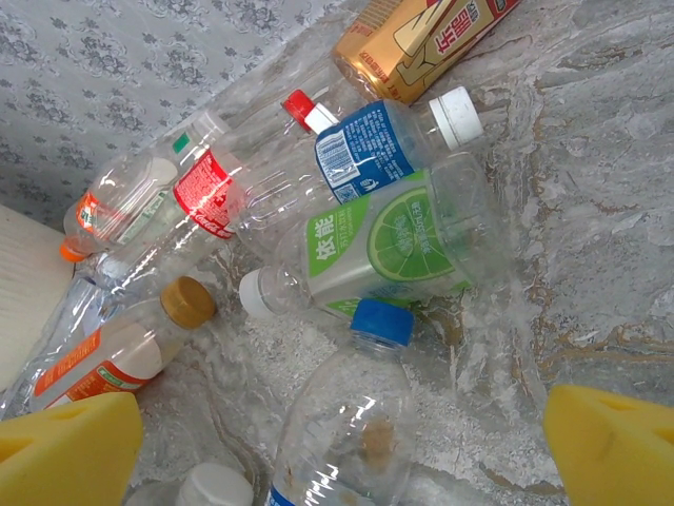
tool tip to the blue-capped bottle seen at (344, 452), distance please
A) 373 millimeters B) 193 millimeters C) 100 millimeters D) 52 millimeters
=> C)
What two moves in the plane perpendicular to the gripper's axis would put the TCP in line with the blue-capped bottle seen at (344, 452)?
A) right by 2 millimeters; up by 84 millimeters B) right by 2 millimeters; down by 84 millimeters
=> B)
